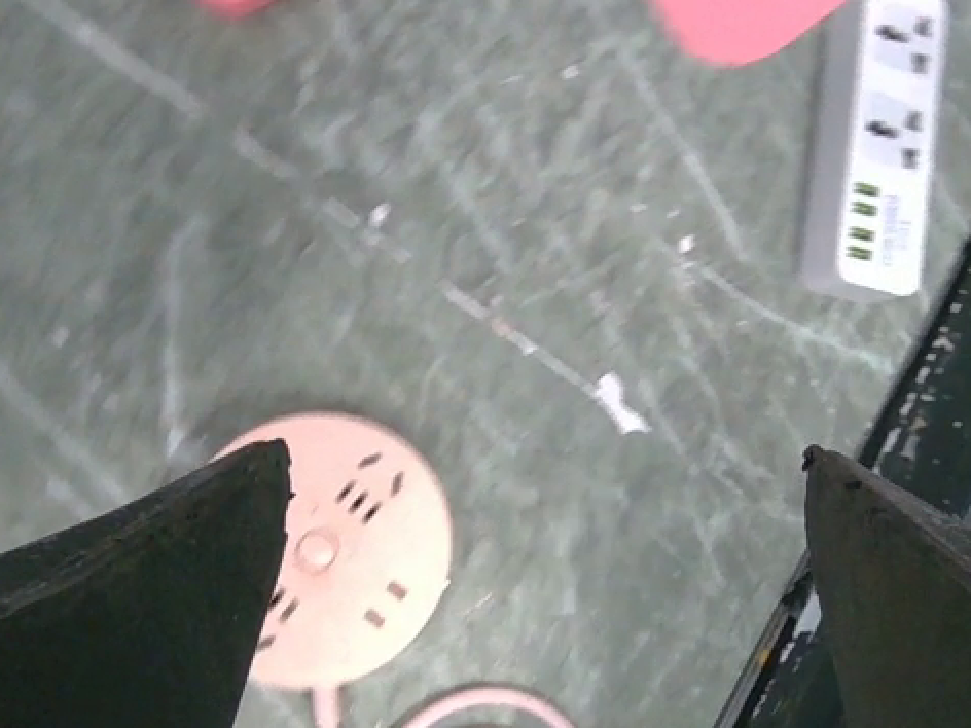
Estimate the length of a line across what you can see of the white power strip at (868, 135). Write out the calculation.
Actual size: about 5.9 cm
Edges: (815, 130), (934, 143)
Size in the image = sqrt((934 - 815)^2 + (143 - 130)^2) = 120 px
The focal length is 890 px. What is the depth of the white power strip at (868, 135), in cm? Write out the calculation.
Depth = focal length * actual size / size in the image = 890 * 5.9 / 120 = 43.8 cm
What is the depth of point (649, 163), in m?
0.417
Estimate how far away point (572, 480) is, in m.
0.394
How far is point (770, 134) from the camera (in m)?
0.442
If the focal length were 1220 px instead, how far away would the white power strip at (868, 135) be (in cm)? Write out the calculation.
Depth = focal length * actual size / size in the image = 1220 * 5.9 / 120 = 60.0 cm
